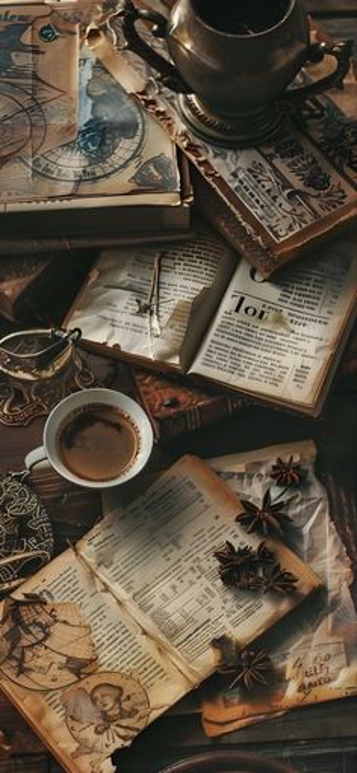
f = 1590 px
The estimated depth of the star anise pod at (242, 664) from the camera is 1.144 meters.
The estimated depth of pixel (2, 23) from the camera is 1.302 meters.
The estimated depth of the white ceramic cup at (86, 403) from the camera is 1.199 meters.
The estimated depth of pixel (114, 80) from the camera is 1.284 meters.
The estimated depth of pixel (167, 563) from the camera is 1.174 meters.
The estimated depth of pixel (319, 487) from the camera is 1.202 meters.
